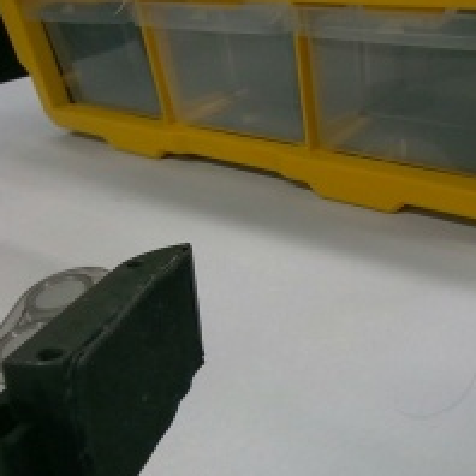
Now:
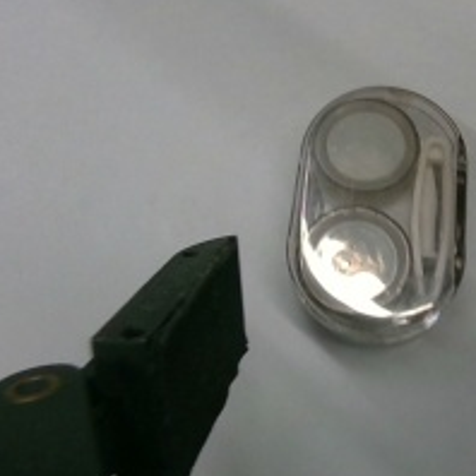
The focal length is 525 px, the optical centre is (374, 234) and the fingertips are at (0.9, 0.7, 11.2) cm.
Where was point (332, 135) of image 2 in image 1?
[40, 296]
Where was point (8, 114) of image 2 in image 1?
out of view
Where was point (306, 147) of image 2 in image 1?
[21, 301]
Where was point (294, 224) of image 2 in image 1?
[0, 332]
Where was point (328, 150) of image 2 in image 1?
[34, 300]
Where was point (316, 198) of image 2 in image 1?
[21, 317]
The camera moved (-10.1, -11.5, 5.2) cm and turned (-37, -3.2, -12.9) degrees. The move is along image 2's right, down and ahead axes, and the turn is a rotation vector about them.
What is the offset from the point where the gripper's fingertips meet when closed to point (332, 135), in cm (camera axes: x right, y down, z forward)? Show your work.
Same point in image 1: (40, 296)
Lens distortion: small
With the camera's turn undone = (40, 296) rotated by (37, 3.2, 12.9) degrees = (55, -159)
Disparity in y = -159 − 135 = -294 px
Pixels from centre = -159 − 234 = -393 px
Depth = (focal length × move down − pixels from centre × move ahead) ÷ disparity = (525 × (-11.5) − (-393) × 5.2) ÷ (-294) = (-6037.5 − (-2043.6)) ÷ (-294) = -3993.9 ÷ (-294) = 13.6 cm
Right of the camera = (x − centre x) × depth ÷ focal length = (332 − 374) × 13.6 ÷ 525 = -1.1 cm
Down from the camera = (y − centre y) × depth ÷ focal length = (135 − 234) × 13.6 ÷ 525 = -2.6 cm
From the fingertips = (right, down, depth) − fingertips = (-1.1, -2.6, 13.6) − (0.9, 0.7, 11.2) = (-2.0, -3.3, 2.4) cm
Between the fingers? no
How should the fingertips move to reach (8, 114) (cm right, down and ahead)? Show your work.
Same point in image 1: out of view, so can't triangulate
Depth by eye ≈ 14.4 cm
Right of the camera ≈ -10.2 cm
Down from the camera ≈ -3.4 cm
From the fingertips = (right, down, depth) − fingertips = (-10.2, -3.4, 14.4) − (0.9, 0.7, 11.2) = (-11.1, -4.1, 3.2) cm
Between the fingers? no
